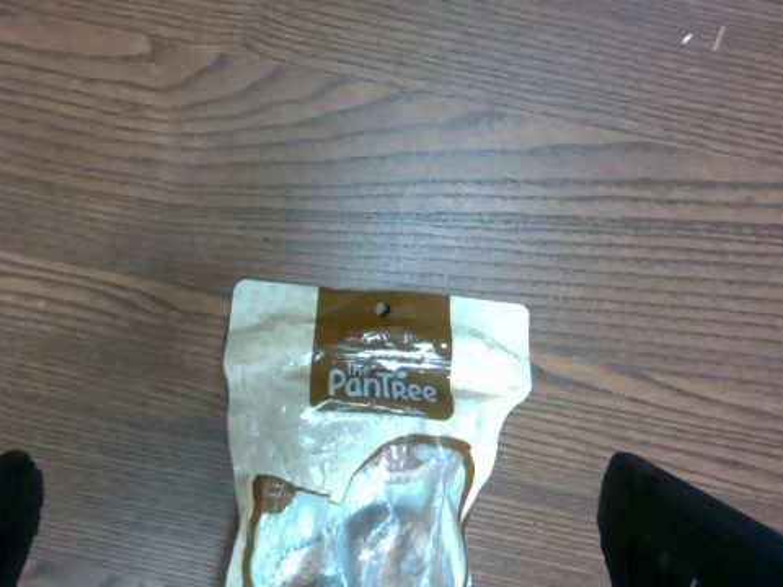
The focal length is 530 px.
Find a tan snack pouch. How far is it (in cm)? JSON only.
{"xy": [379, 375], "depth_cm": 26.0}
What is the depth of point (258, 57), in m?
0.269
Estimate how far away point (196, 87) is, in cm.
26.9
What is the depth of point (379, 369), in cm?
26.1
